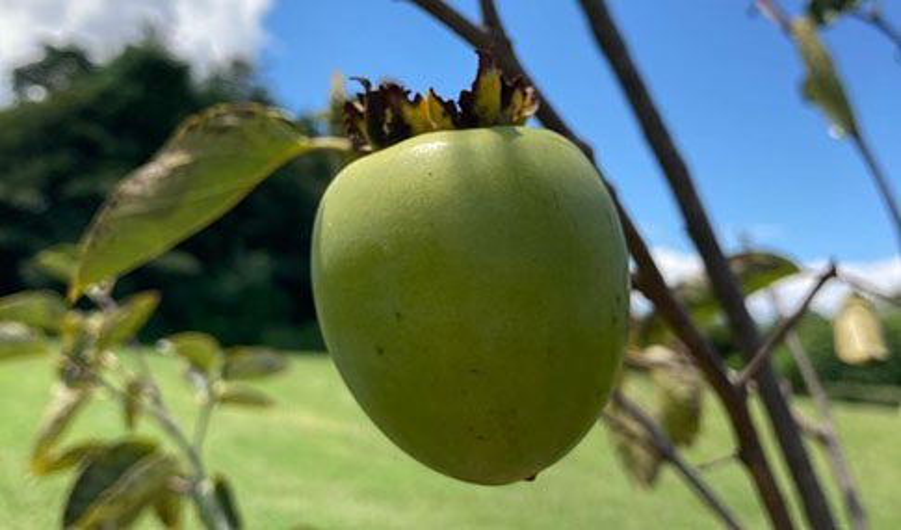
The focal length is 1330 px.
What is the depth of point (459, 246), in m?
0.26
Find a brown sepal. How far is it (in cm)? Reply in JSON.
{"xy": [433, 110], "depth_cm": 30.0}
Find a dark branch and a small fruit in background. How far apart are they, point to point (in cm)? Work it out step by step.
Dark branch: at (781, 331), depth ≈ 33.5 cm
Small fruit in background: at (859, 331), depth ≈ 45.8 cm
Gap across the image ≈ 5.8 cm
Depth gap = 45.8 - 33.5 = 12.3 cm
Total distance = √(gap across the image² + depth gap²) = √(5.8² + 12.3²) = 13.6 cm
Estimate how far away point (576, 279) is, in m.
0.26
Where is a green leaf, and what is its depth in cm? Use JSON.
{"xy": [188, 186], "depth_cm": 31.3}
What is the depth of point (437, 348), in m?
0.26
